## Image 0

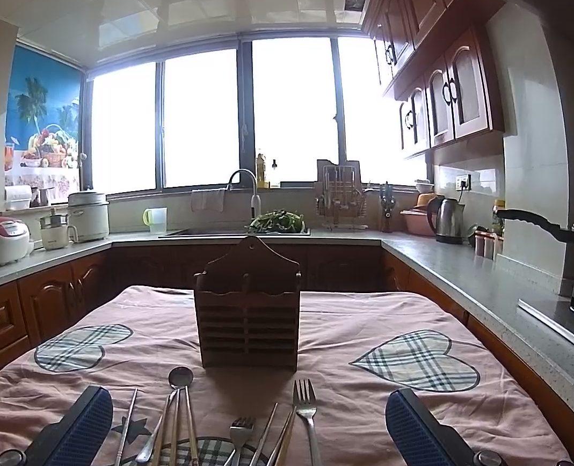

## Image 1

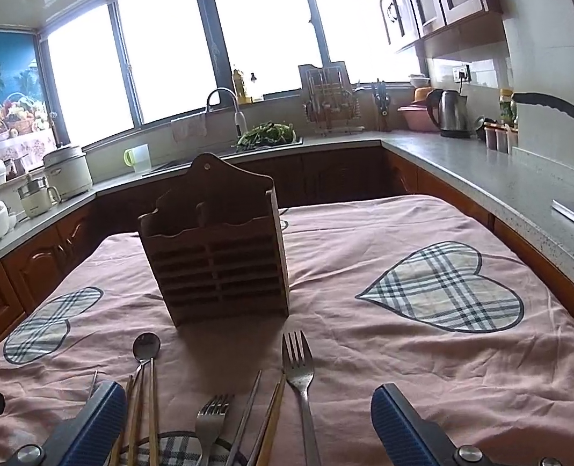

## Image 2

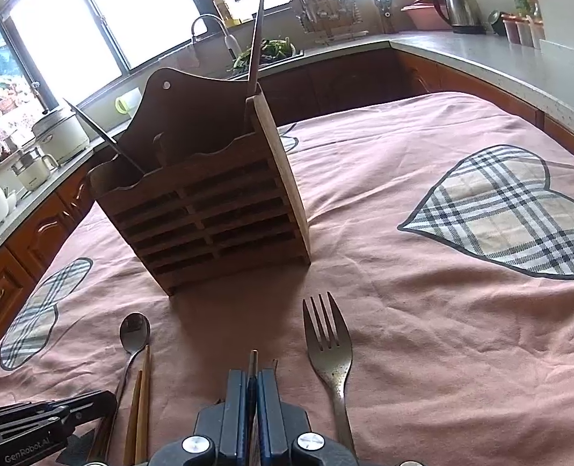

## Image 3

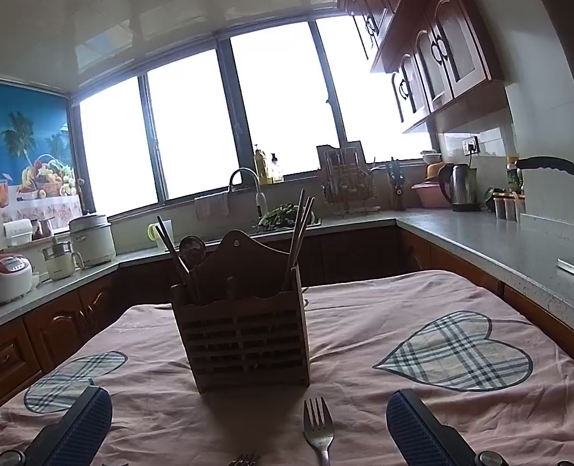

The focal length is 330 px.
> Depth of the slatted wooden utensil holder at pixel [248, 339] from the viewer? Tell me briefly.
It's 0.4 m away.
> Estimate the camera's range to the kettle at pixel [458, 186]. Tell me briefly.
1.4 m.
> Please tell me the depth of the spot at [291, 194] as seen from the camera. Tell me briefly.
Roughly 2.0 m.
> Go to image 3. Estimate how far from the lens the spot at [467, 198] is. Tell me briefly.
1.4 m from the camera.
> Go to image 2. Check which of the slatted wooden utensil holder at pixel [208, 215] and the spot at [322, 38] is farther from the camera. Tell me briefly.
The spot at [322, 38] is deeper.
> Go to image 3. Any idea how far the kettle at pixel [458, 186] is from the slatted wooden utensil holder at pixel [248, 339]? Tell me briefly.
Around 1.4 m, point to point.
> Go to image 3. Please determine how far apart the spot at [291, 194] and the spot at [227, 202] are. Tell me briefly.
About 0.4 m apart.
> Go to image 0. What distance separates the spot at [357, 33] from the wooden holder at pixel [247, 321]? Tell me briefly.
Approximately 2.4 m.
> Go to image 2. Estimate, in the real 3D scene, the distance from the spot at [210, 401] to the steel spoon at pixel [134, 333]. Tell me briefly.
That's roughly 0.1 m.
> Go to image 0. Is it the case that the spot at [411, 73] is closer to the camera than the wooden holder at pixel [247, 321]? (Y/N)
N
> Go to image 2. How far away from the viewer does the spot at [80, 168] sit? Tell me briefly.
1.3 m or so.
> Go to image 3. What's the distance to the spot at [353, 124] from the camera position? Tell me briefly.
2.2 m or so.
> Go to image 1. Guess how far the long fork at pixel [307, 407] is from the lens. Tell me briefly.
About 0.2 m.
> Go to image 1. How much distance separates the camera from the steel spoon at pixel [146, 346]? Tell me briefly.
Depth: 0.3 m.
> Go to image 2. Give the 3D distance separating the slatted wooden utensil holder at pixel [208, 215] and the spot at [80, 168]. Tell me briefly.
Around 1.4 m.
